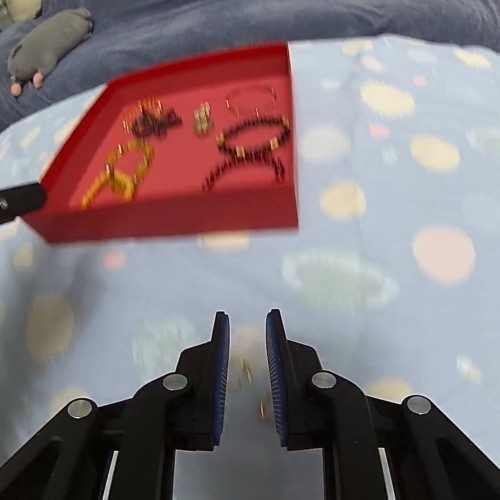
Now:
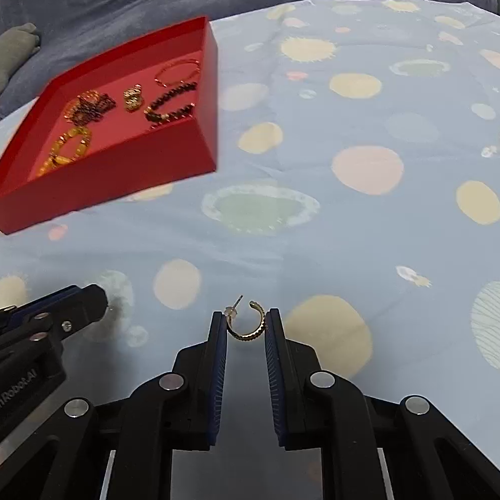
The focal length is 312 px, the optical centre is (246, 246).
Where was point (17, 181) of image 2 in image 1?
[69, 190]
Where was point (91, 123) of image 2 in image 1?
[153, 138]
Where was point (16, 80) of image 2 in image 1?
[65, 65]
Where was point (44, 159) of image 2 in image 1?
[99, 168]
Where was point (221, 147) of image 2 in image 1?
[302, 204]
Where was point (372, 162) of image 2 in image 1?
[448, 248]
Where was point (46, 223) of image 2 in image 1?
[100, 246]
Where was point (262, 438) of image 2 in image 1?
out of view
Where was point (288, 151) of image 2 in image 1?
[371, 222]
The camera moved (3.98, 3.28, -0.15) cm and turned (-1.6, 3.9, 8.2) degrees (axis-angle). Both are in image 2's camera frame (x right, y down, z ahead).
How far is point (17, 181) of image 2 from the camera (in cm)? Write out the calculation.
In image 1: (69, 190)
Lens distortion: too large to triangulate
Depth by eye ≈ 27.6 cm
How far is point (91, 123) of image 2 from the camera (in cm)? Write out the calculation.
In image 1: (153, 138)
Lens distortion: too large to triangulate
Depth by eye ≈ 31.4 cm
